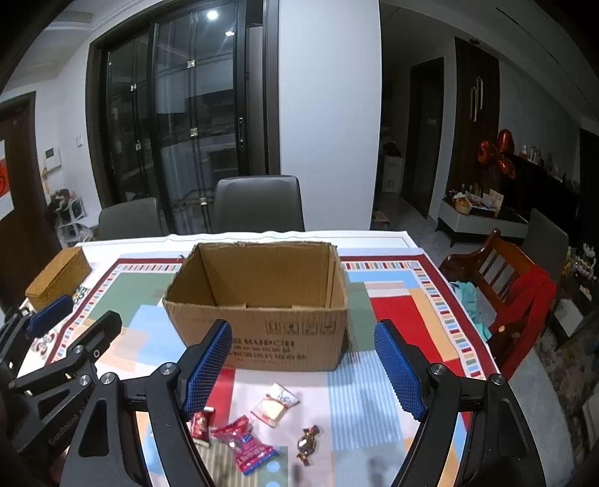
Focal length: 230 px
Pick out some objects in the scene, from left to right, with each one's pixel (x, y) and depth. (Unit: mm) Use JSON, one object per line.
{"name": "dark grey chair", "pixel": [138, 218], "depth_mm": 761}
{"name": "red wrapped candy", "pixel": [200, 421], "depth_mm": 234}
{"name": "dark grey chair", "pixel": [259, 204], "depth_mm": 926}
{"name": "brown cardboard box", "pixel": [285, 305], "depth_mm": 435}
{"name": "dark wrapped candy", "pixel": [306, 445], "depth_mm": 219}
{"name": "teal cloth", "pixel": [466, 292], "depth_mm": 636}
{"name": "red balloon", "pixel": [487, 151], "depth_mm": 1628}

